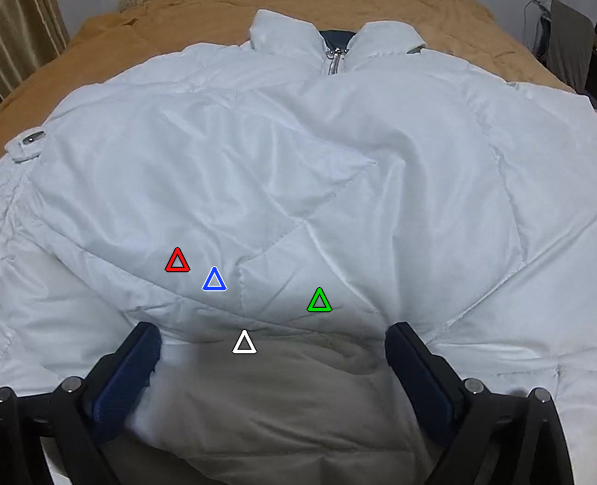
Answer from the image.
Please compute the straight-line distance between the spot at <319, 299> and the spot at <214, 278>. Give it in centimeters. 4
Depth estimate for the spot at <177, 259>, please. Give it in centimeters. 11
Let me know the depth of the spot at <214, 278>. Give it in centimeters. 11
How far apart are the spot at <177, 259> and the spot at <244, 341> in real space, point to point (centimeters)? 5
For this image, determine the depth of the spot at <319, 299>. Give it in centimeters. 12
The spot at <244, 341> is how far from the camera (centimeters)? 12
